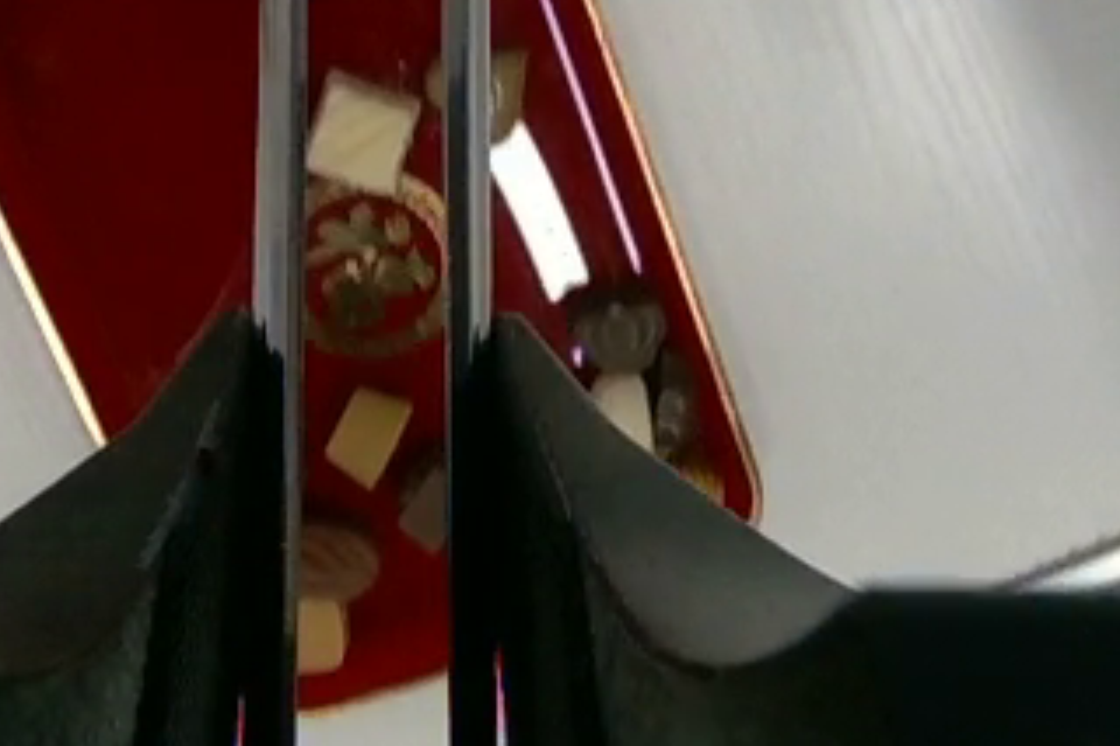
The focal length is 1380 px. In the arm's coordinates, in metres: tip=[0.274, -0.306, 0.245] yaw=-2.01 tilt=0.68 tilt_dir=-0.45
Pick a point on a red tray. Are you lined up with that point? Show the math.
Red tray: at (92, 33)
Spot straight below the gripper: (377, 90)
Offset right in the image ≈ -0.077 m
Offset up in the image ≈ 0.015 m
Image right, in the arm's axes = (cos(yaw), sin(yaw)) = (cos(-2.01), sin(-2.01)) = (-0.425, -0.905)
Image up, in the arm's axes = (-sin(yaw), cos(yaw)) = (0.905, -0.425)
Move = offset right × image right + offset up × image up = -0.077 × (-0.425, -0.905) + 0.015 × (0.905, -0.425) = (0.046, 0.063) m
New position = tip + move = (0.274, -0.306) + (0.046, 0.063) = (0.320, -0.243) m
Distance to move = √(0.046² + 0.063²) = 0.078 m
Lined up (within 0.02 m)? 0.078 ≥ 0.02, so no
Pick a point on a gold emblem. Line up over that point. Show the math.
Gold emblem: at (372, 243)
Spot straight below the gripper: (377, 90)
Offset right in the image ≈ -0.002 m
Offset up in the image ≈ -0.044 m
Image right, in the arm's axes = (cos(yaw), sin(yaw)) = (cos(-2.01), sin(-2.01)) = (-0.425, -0.905)
Image up, in the arm's axes = (-sin(yaw), cos(yaw)) = (0.905, -0.425)
Move = offset right × image right + offset up × image up = -0.002 × (-0.425, -0.905) + (-0.044) × (0.905, -0.425) = (-0.039, 0.021) m
New position = tip + move = (0.274, -0.306) + (-0.039, 0.021) = (0.235, -0.285) m
Distance to move = √((-0.039)² + 0.021²) = 0.044 m
Lined up before the move (within 0.02 m)? 0.044 ≥ 0.02, so no
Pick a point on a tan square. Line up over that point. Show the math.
Tan square: at (372, 425)
Spot straight below the gripper: (377, 90)
Offset right in the image ≈ -0.001 m
Offset up in the image ≈ -0.093 m
Image right, in the arm's axes = (cos(yaw), sin(yaw)) = (cos(-2.01), sin(-2.01)) = (-0.425, -0.905)
Image up, in the arm's axes = (-sin(yaw), cos(yaw)) = (0.905, -0.425)
Move = offset right × image right + offset up × image up = -0.001 × (-0.425, -0.905) + (-0.093) × (0.905, -0.425) = (-0.084, 0.040) m
New position = tip + move = (0.274, -0.306) + (-0.084, 0.040) = (0.190, -0.266) m
Distance to move = √((-0.084)² + 0.040²) = 0.093 m
Lined up before the move (within 0.02 m)? 0.093 ≥ 0.02, so no
